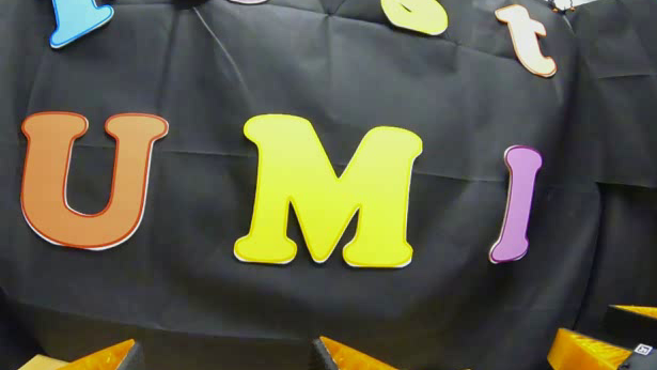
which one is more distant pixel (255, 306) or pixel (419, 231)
pixel (419, 231)
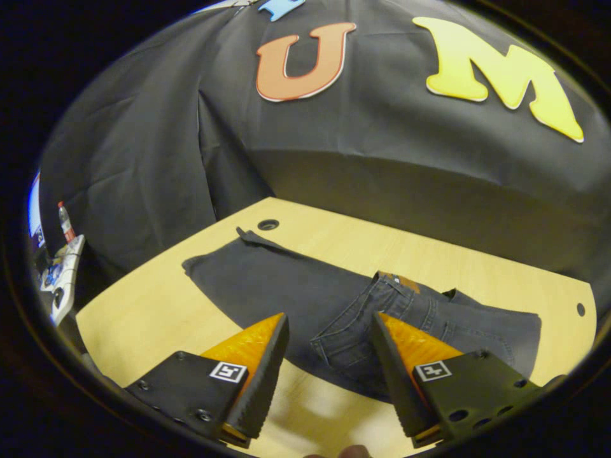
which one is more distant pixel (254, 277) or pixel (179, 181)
pixel (179, 181)
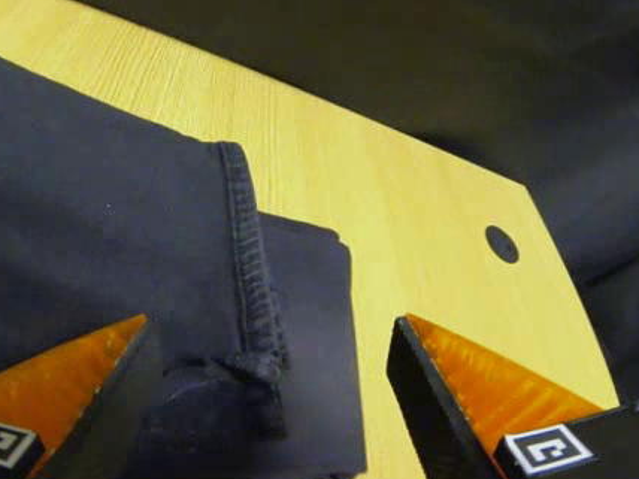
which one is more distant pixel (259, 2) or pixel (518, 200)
pixel (518, 200)
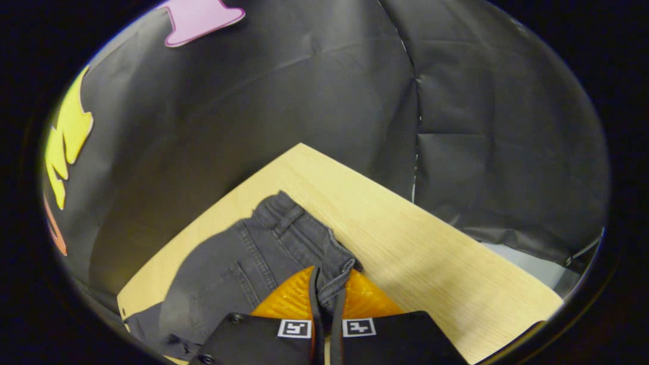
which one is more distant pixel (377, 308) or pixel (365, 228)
pixel (365, 228)
